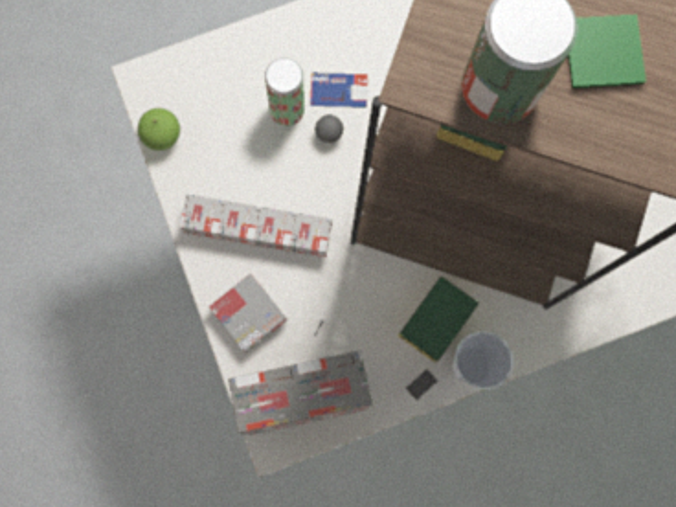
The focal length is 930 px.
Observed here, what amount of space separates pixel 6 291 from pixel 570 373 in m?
1.248

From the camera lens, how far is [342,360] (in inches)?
42.59

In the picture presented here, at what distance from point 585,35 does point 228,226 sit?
2.080ft

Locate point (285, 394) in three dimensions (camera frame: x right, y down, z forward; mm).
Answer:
(-60, 162, 1073)

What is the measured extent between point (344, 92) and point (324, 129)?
8.6 cm

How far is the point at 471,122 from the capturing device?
78.7 centimetres

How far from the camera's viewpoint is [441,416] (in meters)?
2.008

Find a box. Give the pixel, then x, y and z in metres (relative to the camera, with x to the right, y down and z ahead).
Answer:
(256, 225), at (-0.114, -0.040, 1.300)

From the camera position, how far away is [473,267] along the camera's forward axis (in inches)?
52.25

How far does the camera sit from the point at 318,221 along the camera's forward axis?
1.303m

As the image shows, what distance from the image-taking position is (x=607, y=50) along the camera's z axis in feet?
2.611

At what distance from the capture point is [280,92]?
124.2cm

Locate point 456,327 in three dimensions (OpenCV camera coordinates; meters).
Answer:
(0.162, 0.102, 1.286)

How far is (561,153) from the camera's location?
783mm

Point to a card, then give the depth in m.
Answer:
(338, 90), 1.383 m
